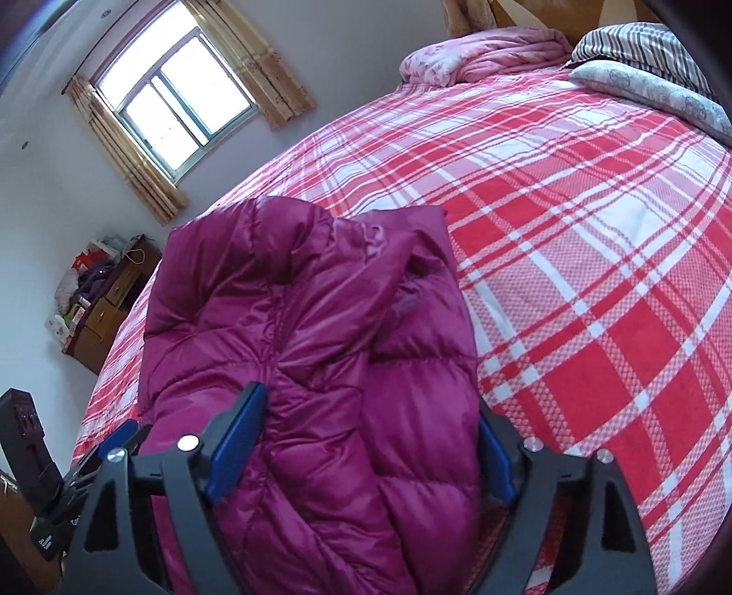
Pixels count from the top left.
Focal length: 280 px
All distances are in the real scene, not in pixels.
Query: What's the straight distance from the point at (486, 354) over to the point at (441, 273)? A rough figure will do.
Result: From the point at (486, 354) to the point at (441, 273) it is 44 mm.
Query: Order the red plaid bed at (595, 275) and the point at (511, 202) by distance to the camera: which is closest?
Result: Between the red plaid bed at (595, 275) and the point at (511, 202), the one more in the foreground is the red plaid bed at (595, 275).
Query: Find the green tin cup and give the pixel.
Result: I can't see the green tin cup here.
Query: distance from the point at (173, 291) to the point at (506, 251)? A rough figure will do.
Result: The distance from the point at (173, 291) to the point at (506, 251) is 209 mm.
